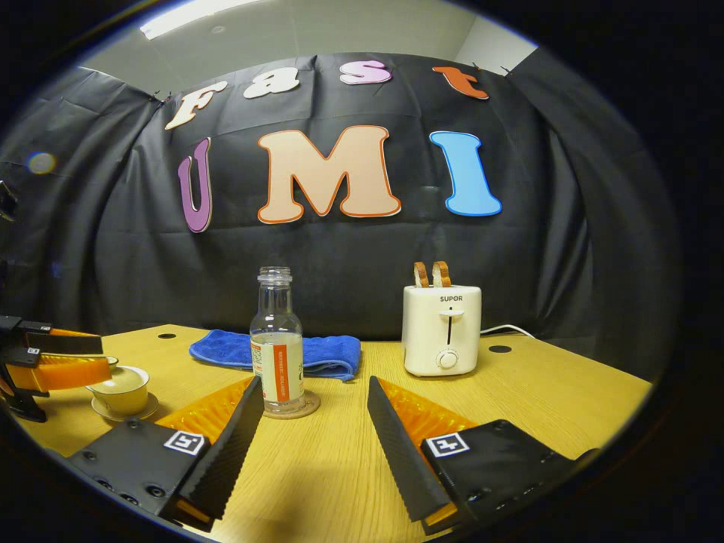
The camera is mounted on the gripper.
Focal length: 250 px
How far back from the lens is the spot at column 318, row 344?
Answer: About 0.469m.
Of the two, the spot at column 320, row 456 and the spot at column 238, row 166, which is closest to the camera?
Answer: The spot at column 320, row 456.
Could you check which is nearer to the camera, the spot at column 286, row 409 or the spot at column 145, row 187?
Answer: The spot at column 286, row 409.
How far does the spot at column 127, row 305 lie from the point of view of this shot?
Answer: About 0.658m.
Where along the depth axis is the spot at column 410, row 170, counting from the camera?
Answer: About 0.562m.
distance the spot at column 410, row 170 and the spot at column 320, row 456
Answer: About 0.655m.
